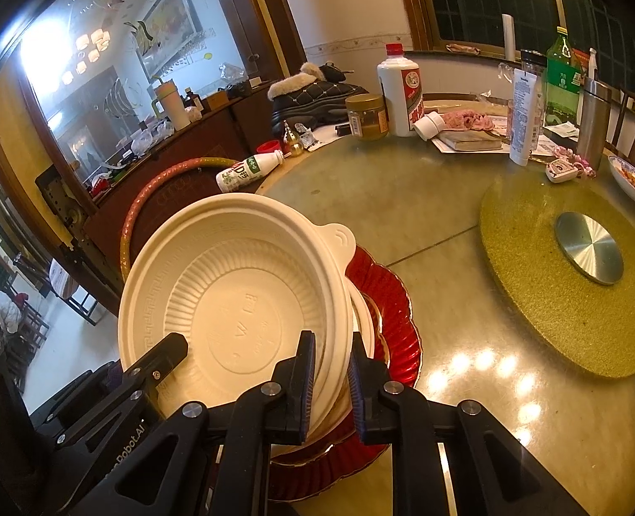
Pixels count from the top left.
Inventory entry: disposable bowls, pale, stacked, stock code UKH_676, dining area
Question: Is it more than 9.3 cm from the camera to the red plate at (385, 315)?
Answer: yes

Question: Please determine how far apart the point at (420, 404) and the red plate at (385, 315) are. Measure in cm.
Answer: approx. 9.7 cm

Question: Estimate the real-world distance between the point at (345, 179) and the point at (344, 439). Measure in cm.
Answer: approx. 35.8 cm

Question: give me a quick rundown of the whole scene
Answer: Black gripper jaws are in front of some pale disposable bowls and a red scalloped dish at the edge of a table. Bottles, a jar, papers and other clutter sit toward the back, along with a round metal lid on a greenish-gold disc. A large mirror and a dark wood cabinet are on the left.

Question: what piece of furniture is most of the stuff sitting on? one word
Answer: Table

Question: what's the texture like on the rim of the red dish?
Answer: Scalloped and fluted

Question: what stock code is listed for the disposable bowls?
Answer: The stock code listed is UKH_676.

